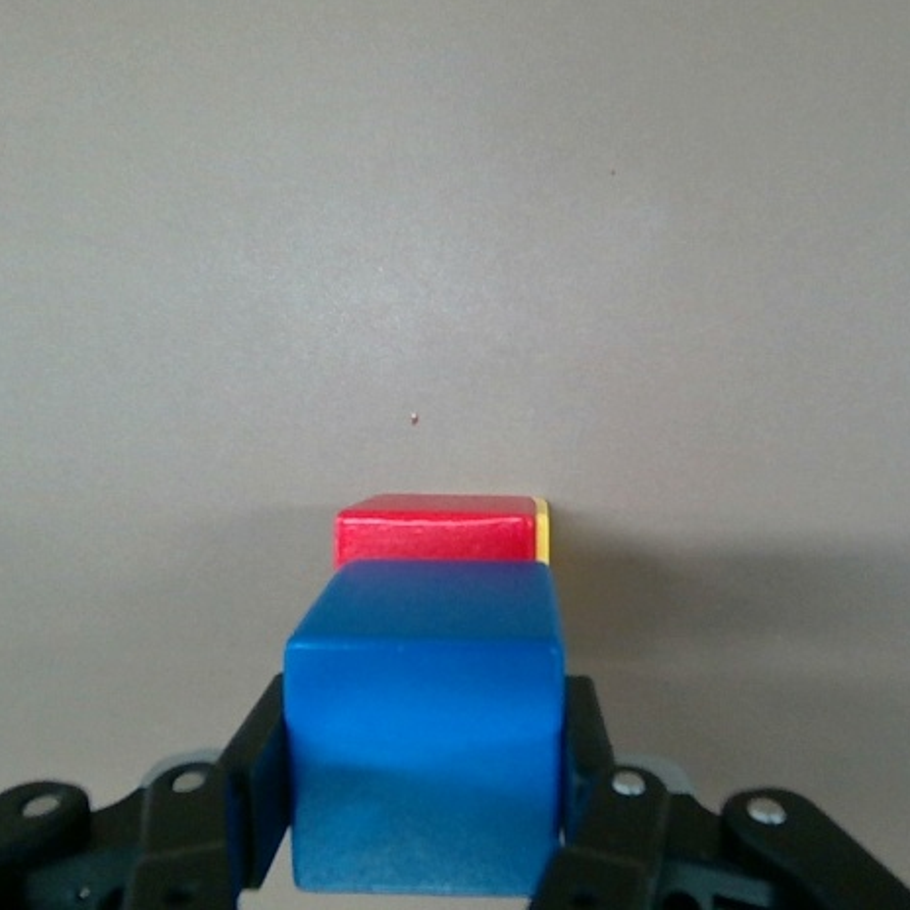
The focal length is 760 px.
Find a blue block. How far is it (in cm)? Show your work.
Location: (424, 689)
Opposite edges: (289, 728), (561, 728)
Size in pixels = 561 − 289 = 272 px
True size ≈ 5.0 cm
Depth = focal length × true size / size in pixels = 760 × 5.0 / 272 = 14.0 cm
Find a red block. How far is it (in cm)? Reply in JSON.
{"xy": [389, 526], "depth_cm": 18.3}
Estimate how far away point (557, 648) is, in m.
0.137
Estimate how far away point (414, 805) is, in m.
0.140
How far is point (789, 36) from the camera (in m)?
0.271
